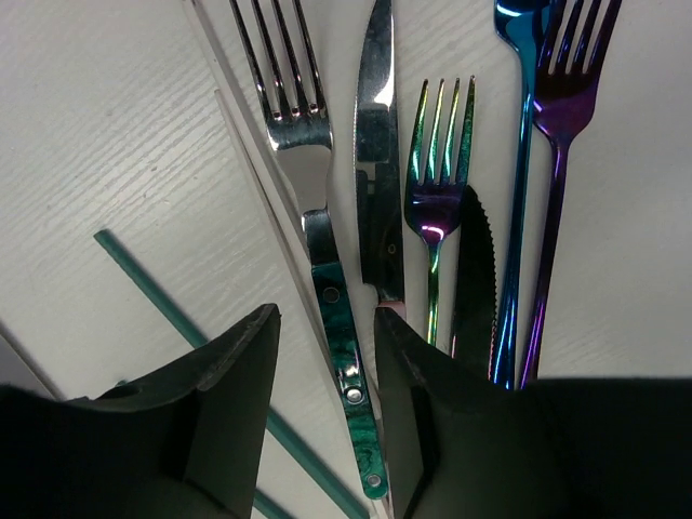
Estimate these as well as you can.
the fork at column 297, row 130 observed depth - 6.3 inches
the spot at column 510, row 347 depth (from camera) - 7.2 inches
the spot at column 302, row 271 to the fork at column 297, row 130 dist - 2.2 inches
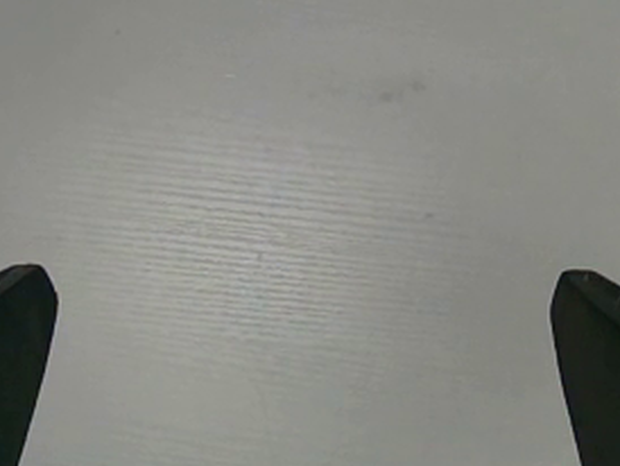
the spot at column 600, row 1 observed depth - 16.4 inches
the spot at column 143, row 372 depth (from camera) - 13.9 inches
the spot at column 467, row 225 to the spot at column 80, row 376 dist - 6.7 inches
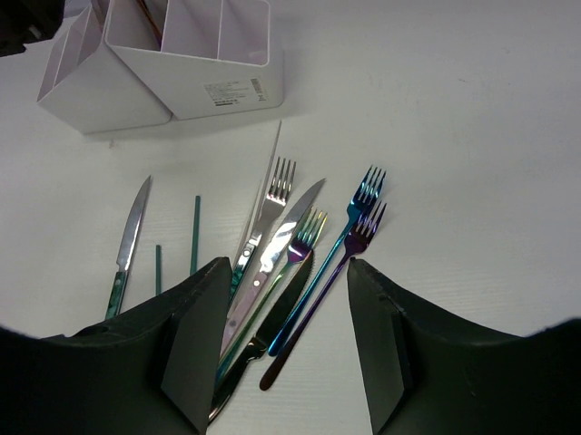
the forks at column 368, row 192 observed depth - 14.5 inches
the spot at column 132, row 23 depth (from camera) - 14.7 inches
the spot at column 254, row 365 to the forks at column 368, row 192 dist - 8.1 inches
